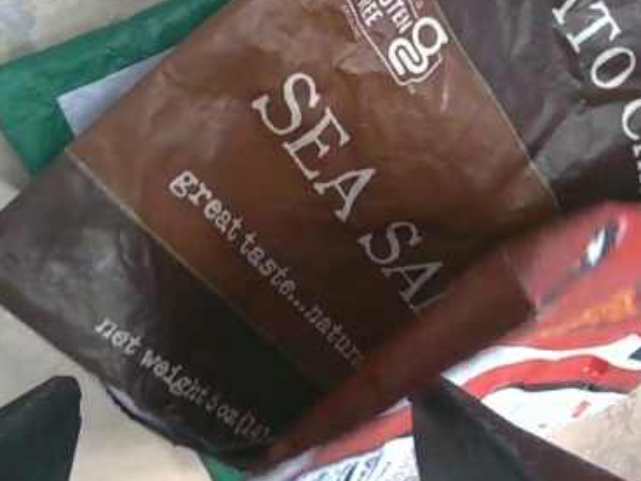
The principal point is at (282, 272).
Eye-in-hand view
Describe the green packet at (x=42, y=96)'s position with the gripper's fingertips as the reference point: three values x, y, z in mm, camera axes x right, y up, z backward.
[-54, 71, -28]
